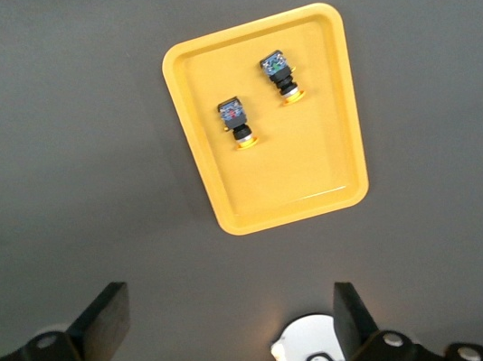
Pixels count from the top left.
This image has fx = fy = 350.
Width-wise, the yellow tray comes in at 26 centimetres.
